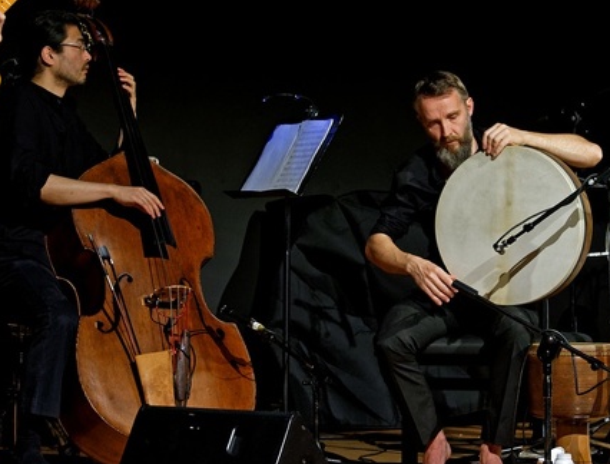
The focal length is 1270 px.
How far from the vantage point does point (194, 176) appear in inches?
232

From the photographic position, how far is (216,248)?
19.5 feet

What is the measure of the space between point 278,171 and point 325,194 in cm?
142

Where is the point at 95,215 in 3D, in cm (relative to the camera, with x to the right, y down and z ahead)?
(-70, -5, 423)

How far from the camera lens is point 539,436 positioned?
532 cm

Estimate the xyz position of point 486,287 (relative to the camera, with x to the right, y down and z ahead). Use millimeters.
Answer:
(606, 184, 4305)

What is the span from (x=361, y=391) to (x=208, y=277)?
908 mm

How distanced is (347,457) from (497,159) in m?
1.37

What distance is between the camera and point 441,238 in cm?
443

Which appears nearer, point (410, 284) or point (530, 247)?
point (530, 247)

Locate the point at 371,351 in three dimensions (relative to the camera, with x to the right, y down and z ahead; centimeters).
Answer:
(30, 54, 577)

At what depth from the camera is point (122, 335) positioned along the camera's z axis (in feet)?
13.4

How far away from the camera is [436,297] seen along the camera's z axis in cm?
424

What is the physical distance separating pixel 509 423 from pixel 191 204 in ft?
4.26

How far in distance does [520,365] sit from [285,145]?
1.25 meters

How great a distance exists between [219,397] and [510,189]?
3.92 ft

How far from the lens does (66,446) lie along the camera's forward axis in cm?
507

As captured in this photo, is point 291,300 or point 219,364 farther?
point 291,300

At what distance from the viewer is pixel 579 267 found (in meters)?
4.15

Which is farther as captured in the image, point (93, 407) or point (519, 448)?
point (519, 448)

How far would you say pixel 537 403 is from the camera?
4.23 metres
